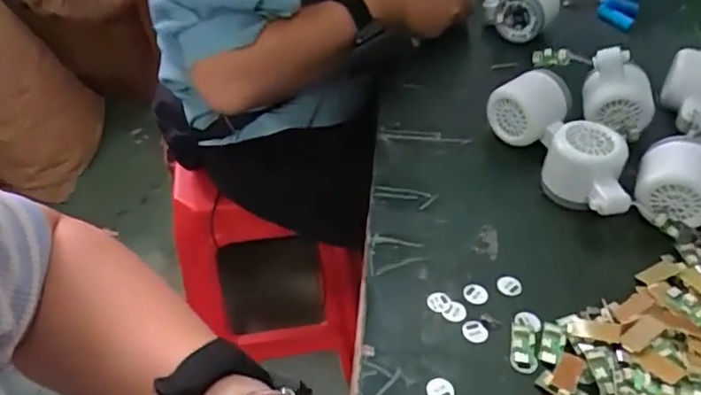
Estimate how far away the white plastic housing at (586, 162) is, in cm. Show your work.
Opposite edges: (583, 120), (583, 210)
Physical span ≈ 7.6 cm
Span in pixels = 210 - 120 = 90 px
Focal length ≈ 590 px
Distance from the camera = focal length × physical span / span in pixels = 590 × 7.6 / 90 = 49.8 cm
